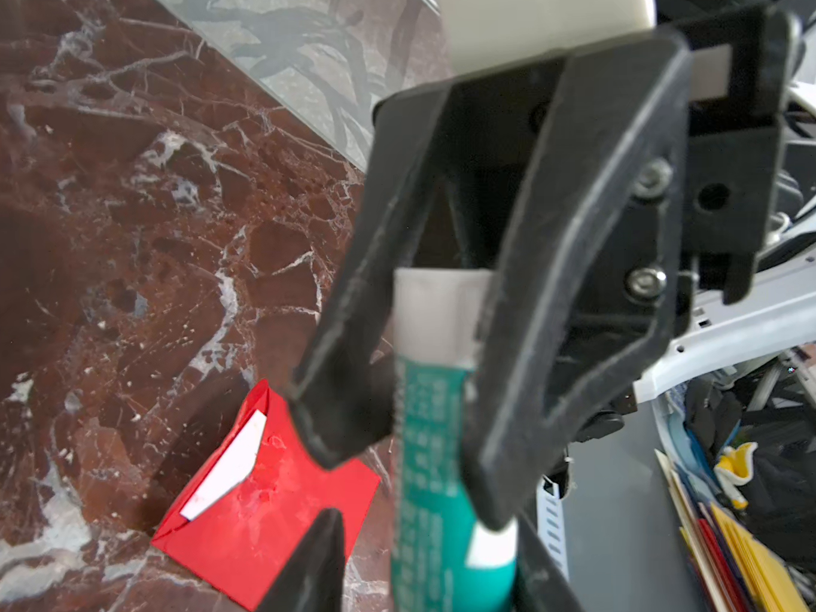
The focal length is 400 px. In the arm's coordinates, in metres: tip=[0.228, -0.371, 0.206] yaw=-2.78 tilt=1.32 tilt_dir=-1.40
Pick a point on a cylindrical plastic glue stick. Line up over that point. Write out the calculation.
Cylindrical plastic glue stick: pixel (471, 605)
Where the gripper would land: (419, 528)
Offset right in the image: about -0.006 m (measured parallel to the ground, though from here the point appears right of the landing spot)
Offset up in the image: about -0.018 m
Image right, in the arm's axes = (cos(yaw), sin(yaw)) = (cos(-2.78), sin(-2.78)) = (-0.935, -0.354)
Image up, in the arm's axes = (-sin(yaw), cos(yaw)) = (0.354, -0.935)
Move = offset right * image right + offset up * image up = -0.006 * (-0.935, -0.354) + (-0.018) * (0.354, -0.935) = (-0.001, 0.019) m
New position = tip + move = (0.228, -0.371) + (-0.001, 0.019) = (0.227, -0.352) m
Distance to move = sqrt((-0.001)^2 + 0.019^2) = 0.019 m
Lined up before moving (within 0.02 m)? 0.019 < 0.02, so yes
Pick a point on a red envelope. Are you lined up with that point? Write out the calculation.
Red envelope: pixel (236, 545)
Where the gripper would land: (419, 528)
Offset right in the image: about 0.007 m (measured parallel to the ground, though from here the point appears left of the landing spot)
Offset up in the image: about 0.041 m (measured parallel to the ground, though from here the point appears below the landing spot)
Image right, in the arm's axes = (cos(yaw), sin(yaw)) = (cos(-2.78), sin(-2.78)) = (-0.935, -0.354)
Image up, in the arm's axes = (-sin(yaw), cos(yaw)) = (0.354, -0.935)
Move = offset right * image right + offset up * image up = 0.007 * (-0.935, -0.354) + 0.041 * (0.354, -0.935) = (0.008, -0.041) m
New position = tip + move = (0.228, -0.371) + (0.008, -0.041) = (0.236, -0.412) m
Distance to move = sqrt(0.008^2 + (-0.041)^2) = 0.042 m
Lined up (within 0.02 m)? 0.042 >= 0.02, so no
